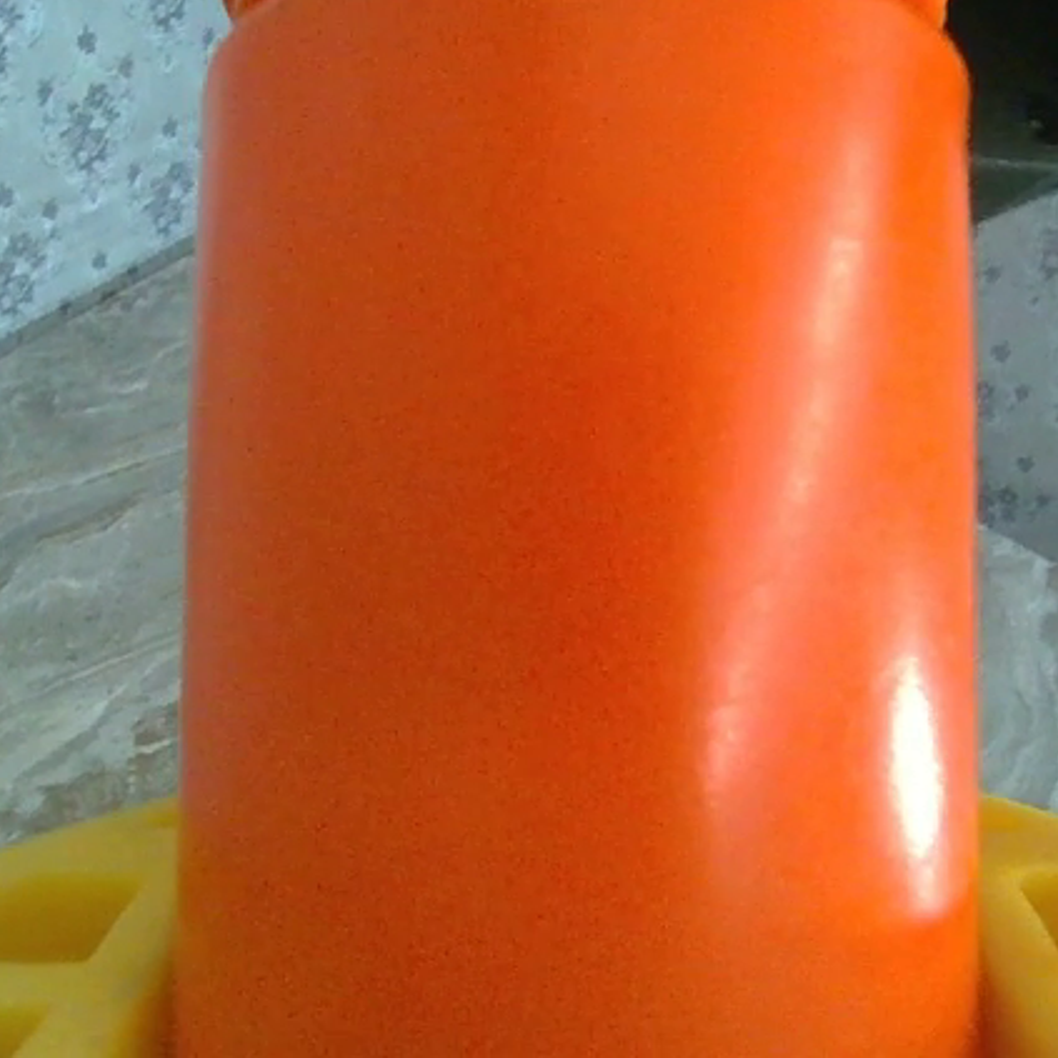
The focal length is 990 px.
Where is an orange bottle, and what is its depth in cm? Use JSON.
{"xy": [574, 483], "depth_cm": 5.0}
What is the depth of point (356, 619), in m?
0.052
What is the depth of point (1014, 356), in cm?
64.3
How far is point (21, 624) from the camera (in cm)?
41.1
